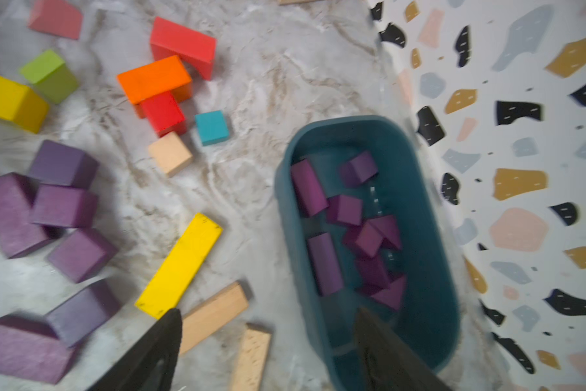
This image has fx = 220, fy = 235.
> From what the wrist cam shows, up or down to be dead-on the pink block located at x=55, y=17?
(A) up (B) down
(A) up
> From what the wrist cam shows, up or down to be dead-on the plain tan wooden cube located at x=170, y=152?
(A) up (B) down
(A) up
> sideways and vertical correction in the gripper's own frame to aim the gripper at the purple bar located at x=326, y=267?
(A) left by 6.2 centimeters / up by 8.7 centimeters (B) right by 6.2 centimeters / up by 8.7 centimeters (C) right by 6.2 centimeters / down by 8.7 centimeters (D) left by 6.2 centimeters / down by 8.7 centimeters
(C) right by 6.2 centimeters / down by 8.7 centimeters
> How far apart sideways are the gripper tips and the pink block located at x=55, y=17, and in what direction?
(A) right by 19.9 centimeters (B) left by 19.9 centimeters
(B) left by 19.9 centimeters
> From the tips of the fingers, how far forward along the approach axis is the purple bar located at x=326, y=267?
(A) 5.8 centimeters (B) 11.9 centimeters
(B) 11.9 centimeters
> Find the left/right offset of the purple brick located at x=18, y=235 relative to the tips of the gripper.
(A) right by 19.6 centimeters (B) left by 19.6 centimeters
(B) left by 19.6 centimeters
